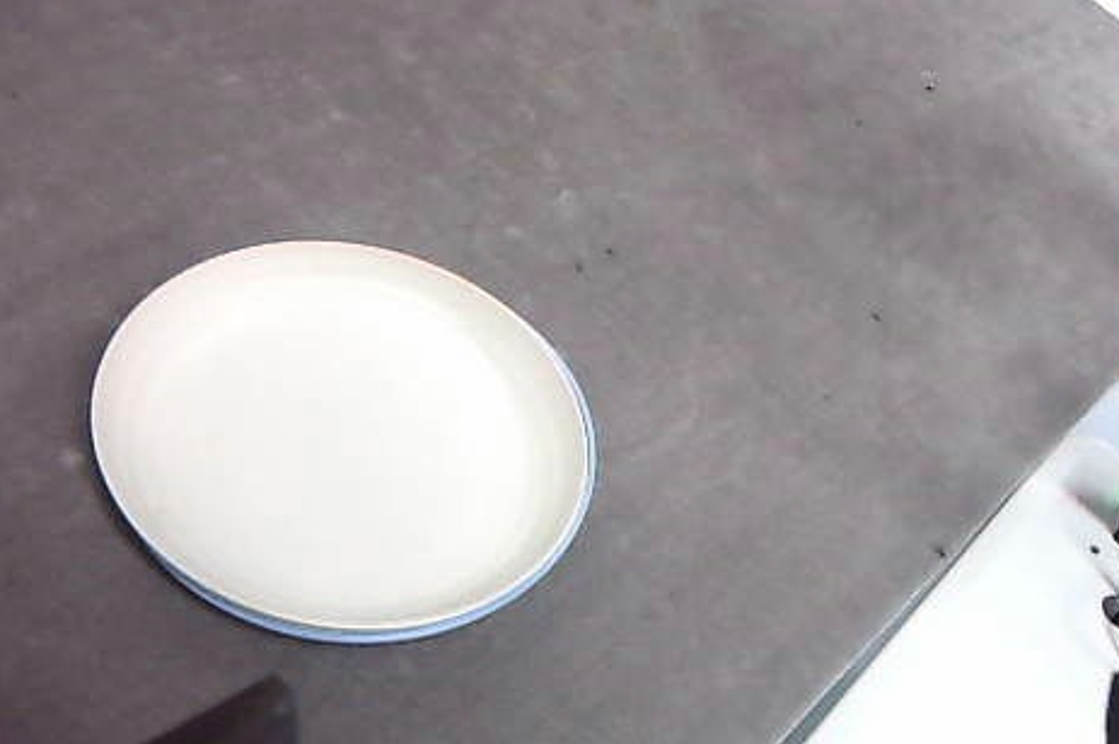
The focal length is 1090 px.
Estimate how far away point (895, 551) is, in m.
0.564
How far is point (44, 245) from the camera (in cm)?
51.2
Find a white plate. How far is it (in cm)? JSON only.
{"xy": [354, 450], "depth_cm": 49.4}
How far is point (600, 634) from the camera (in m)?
0.486
